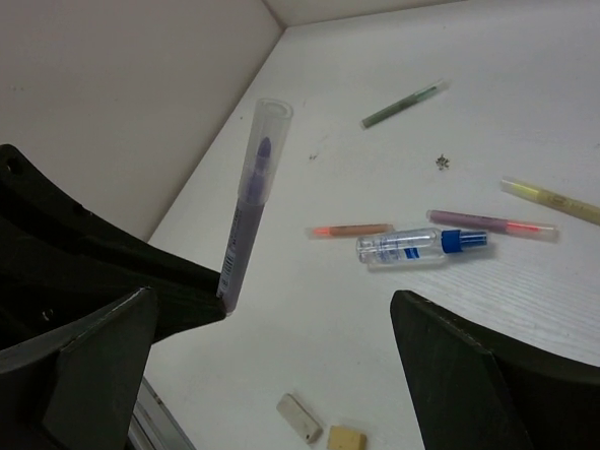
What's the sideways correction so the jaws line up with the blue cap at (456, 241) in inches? Something like 6.9 inches right.
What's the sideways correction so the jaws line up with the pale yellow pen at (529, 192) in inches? Something like 9.6 inches right.
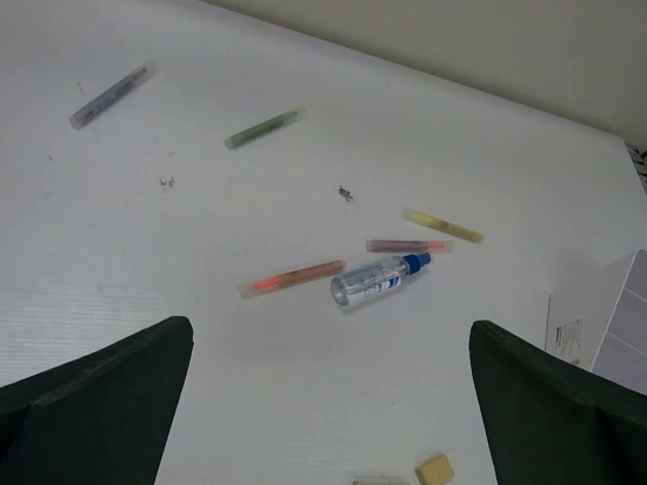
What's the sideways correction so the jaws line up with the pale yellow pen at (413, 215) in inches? Something like 3.5 inches right.
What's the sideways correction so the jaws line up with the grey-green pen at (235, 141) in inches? Something like 4.6 inches left.
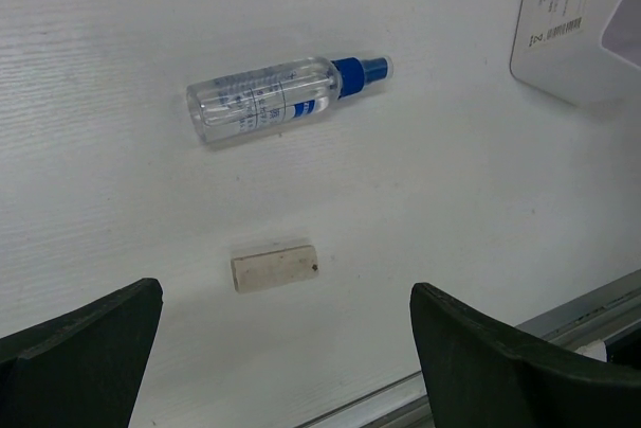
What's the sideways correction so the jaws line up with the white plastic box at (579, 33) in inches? Something like 7.6 inches right.
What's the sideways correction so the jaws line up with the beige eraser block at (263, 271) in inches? Something like 0.6 inches left.
